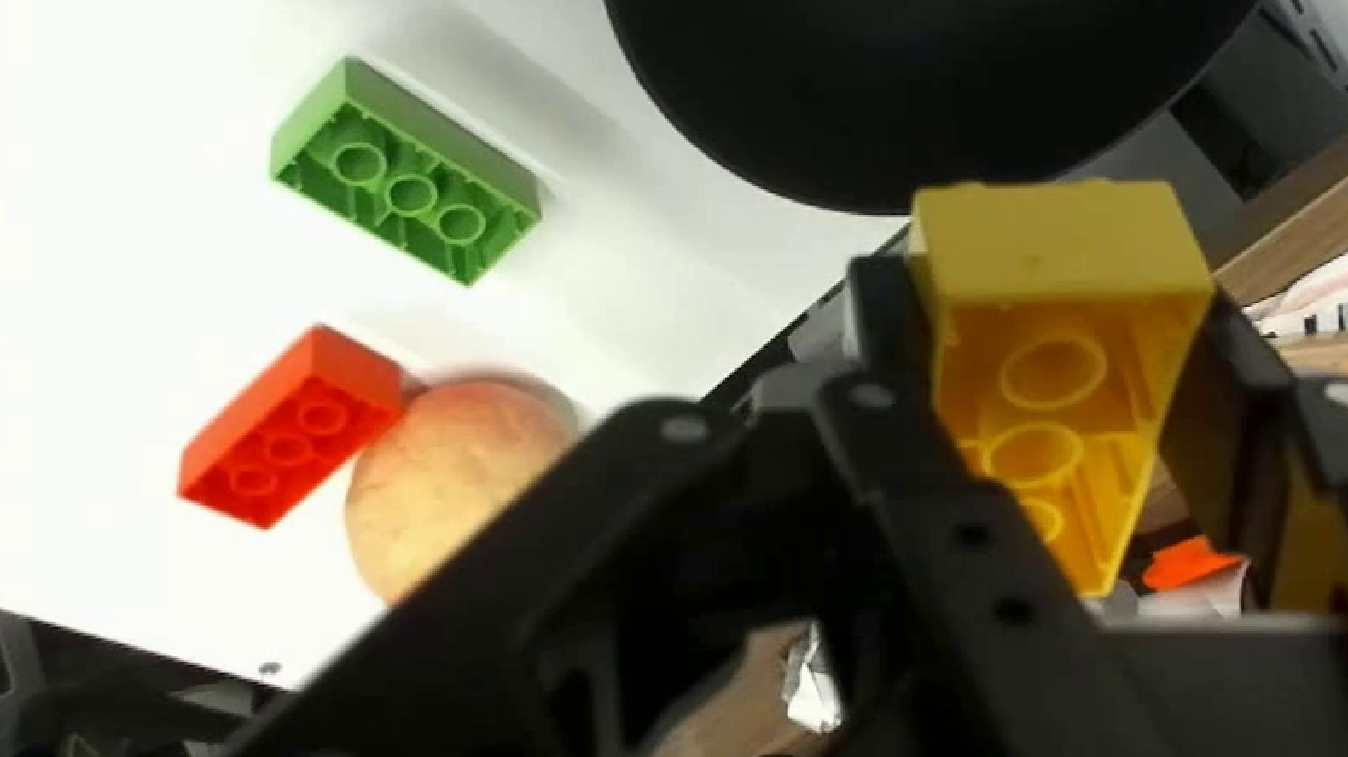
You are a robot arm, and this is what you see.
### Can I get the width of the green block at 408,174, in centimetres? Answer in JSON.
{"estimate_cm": 3.8}

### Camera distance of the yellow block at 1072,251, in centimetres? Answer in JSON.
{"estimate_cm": 15.1}

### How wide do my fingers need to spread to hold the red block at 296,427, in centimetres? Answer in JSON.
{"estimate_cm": 3.7}

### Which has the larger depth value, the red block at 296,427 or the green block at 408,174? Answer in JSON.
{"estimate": "red block"}

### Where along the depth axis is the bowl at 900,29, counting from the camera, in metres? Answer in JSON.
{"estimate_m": 0.345}

